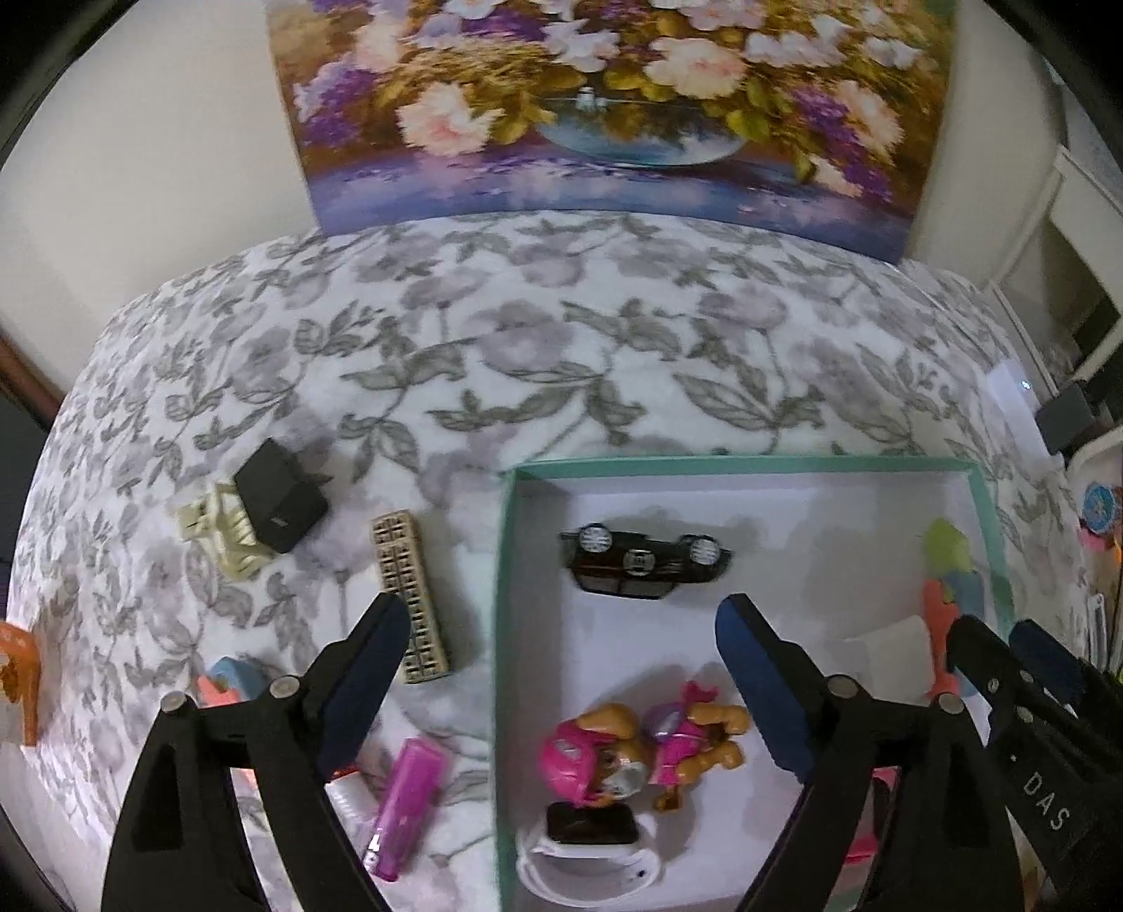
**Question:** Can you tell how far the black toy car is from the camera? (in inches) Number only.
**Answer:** 6.6

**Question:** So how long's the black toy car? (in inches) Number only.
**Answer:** 2.6

